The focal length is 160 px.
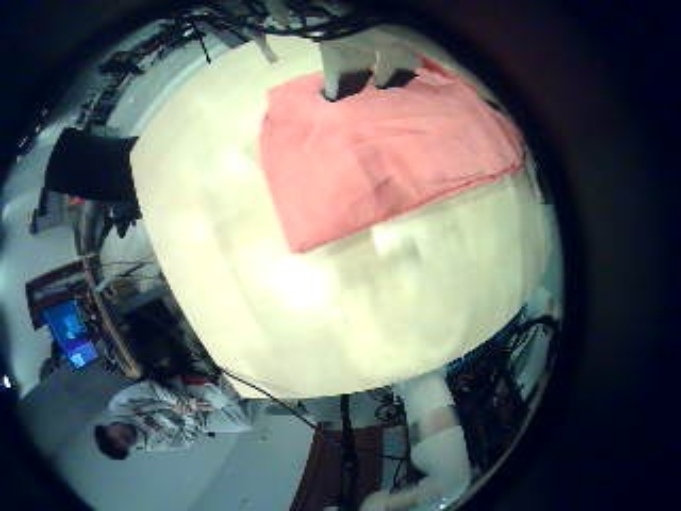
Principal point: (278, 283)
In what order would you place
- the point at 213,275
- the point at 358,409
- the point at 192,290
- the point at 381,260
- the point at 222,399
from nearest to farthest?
1. the point at 381,260
2. the point at 213,275
3. the point at 192,290
4. the point at 358,409
5. the point at 222,399

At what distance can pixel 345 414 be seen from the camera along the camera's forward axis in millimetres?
248

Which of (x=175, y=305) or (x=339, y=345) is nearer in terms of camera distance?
(x=339, y=345)

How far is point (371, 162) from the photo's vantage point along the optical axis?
126 mm

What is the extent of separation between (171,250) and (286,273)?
24.3 centimetres

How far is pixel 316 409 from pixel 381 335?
1.791ft

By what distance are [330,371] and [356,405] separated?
434mm

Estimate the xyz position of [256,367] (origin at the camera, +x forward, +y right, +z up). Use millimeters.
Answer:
(306, -45, -175)

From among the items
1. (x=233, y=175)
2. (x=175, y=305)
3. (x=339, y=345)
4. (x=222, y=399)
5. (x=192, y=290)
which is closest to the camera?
(x=233, y=175)

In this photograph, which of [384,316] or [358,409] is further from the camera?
[358,409]

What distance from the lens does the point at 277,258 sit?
0.711ft

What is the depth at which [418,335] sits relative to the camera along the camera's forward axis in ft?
0.60

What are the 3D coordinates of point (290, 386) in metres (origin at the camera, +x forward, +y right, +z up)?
(0.295, 0.026, -0.215)

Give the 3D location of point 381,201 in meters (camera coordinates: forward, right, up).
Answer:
(0.136, 0.108, 0.086)

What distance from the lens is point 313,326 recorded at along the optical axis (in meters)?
0.23

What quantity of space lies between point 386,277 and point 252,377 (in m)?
0.33

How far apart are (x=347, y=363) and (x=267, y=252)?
0.22 meters

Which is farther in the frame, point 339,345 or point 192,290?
point 192,290

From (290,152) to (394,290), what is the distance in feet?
0.70

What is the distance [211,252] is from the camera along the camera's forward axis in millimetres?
250

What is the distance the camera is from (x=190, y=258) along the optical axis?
271mm

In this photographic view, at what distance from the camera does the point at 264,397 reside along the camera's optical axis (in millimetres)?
336

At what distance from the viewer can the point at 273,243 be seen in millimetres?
212
